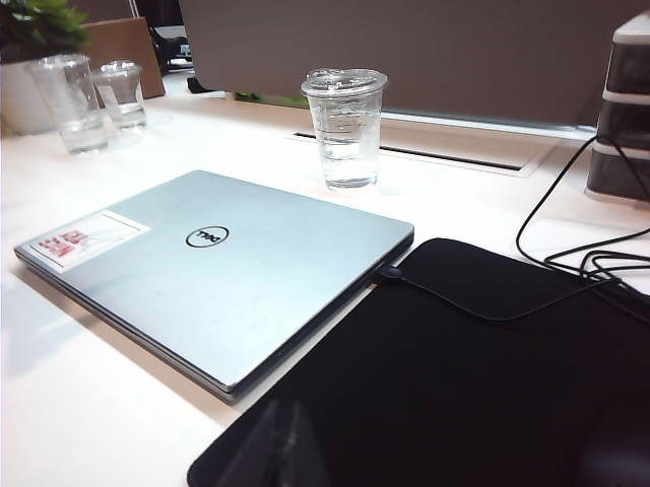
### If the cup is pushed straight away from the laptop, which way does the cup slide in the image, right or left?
Right.

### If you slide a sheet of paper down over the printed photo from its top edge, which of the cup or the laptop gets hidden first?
The cup.

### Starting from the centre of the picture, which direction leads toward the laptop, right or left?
Left.

